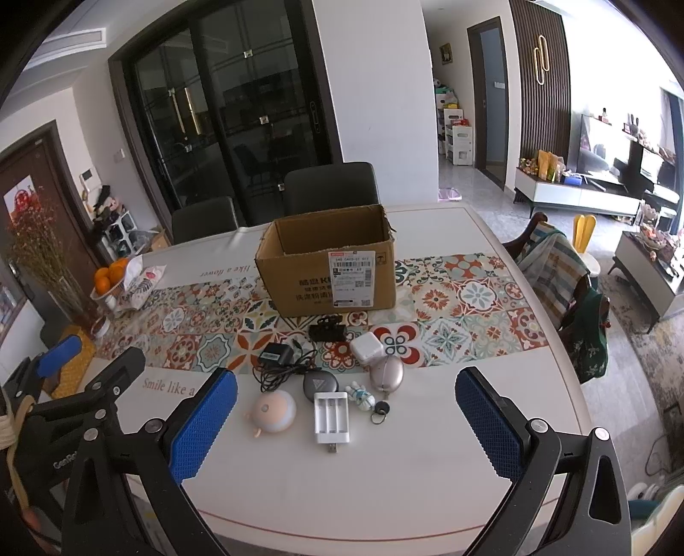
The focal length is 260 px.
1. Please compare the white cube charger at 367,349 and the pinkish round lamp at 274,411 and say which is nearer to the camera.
The pinkish round lamp is closer to the camera.
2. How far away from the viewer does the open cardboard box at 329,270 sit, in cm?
44 cm.
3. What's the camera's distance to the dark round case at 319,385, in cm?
Maybe 38 cm.
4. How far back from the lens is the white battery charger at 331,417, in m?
Depth: 0.35 m.
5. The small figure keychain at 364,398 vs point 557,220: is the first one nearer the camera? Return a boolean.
True
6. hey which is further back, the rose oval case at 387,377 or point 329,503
That would be the rose oval case at 387,377.
